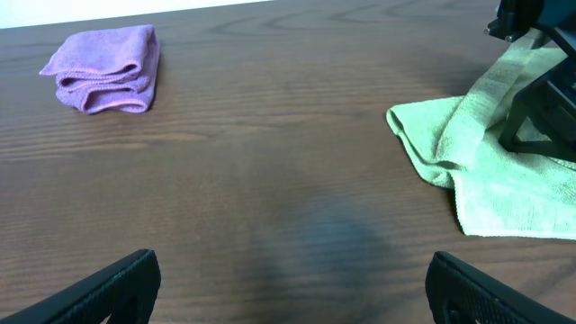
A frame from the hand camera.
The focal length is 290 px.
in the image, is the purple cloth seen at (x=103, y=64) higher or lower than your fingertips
Higher
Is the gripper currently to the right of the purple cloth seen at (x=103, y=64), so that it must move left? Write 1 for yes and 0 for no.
1
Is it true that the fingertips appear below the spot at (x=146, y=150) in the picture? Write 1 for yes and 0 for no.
1
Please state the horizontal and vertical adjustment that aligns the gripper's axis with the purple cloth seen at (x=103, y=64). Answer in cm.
Left by 21.5 centimetres and up by 2.7 centimetres
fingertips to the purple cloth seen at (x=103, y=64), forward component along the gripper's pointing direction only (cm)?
About 27.7 centimetres
